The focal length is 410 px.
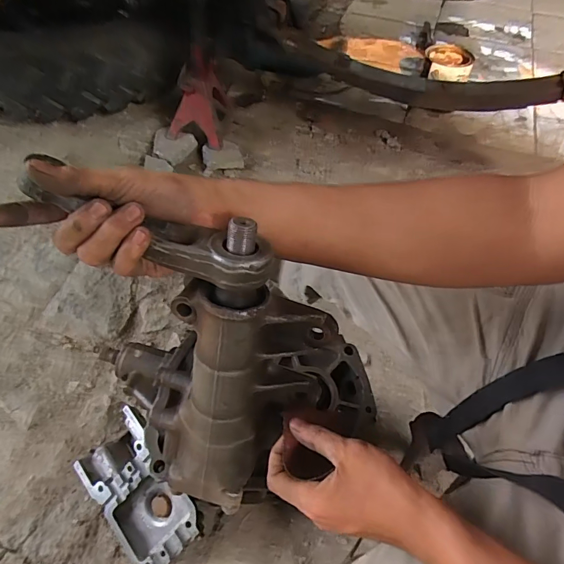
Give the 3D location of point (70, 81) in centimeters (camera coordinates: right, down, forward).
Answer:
(-55.5, -52.5, 106.9)

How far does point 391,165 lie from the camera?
1.166m

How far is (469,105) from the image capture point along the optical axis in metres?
0.959

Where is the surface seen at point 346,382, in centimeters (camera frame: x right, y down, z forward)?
(8.5, 13.3, 53.9)

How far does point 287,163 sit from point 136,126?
1.576 ft

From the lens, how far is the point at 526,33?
1.804 m

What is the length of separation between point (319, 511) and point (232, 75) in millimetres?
1337

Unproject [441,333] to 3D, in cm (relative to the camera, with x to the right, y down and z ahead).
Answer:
(17.0, 5.5, 43.5)

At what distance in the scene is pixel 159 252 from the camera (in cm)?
27.3

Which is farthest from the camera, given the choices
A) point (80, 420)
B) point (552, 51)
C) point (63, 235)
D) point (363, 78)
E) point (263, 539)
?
point (552, 51)

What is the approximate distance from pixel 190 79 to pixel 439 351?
0.910 meters

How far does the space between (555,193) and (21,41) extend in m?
1.190

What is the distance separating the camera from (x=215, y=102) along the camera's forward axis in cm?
119.0

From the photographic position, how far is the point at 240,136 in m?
1.171

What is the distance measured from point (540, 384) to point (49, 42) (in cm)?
122.4

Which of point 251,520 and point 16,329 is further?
point 16,329

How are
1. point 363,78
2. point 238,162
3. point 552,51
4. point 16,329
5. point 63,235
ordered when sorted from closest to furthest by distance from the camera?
point 63,235 → point 16,329 → point 363,78 → point 238,162 → point 552,51

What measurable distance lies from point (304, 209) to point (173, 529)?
529 mm

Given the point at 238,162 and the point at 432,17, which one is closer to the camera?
the point at 238,162

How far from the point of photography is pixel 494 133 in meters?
1.304

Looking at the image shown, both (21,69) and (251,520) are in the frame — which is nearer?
(251,520)

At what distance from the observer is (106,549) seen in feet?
2.023

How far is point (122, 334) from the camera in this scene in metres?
0.840
